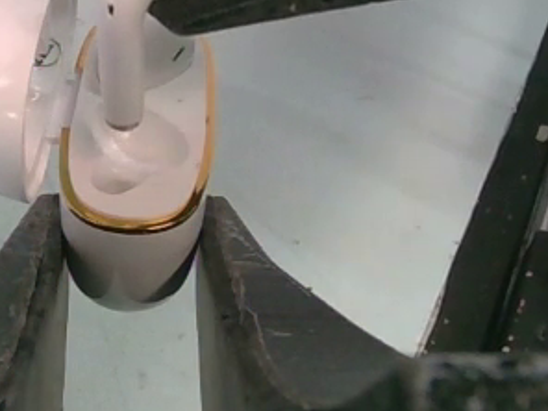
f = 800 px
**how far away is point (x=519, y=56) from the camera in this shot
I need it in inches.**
20.9 in from the camera.

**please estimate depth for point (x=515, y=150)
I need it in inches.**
Its depth is about 18.9 in.

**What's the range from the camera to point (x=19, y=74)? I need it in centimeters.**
Maybe 10.3 cm.

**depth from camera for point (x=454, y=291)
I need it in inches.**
That's 16.3 in.

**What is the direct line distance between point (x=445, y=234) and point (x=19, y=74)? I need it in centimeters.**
It's about 34.8 cm.

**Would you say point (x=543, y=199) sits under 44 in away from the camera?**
Yes.

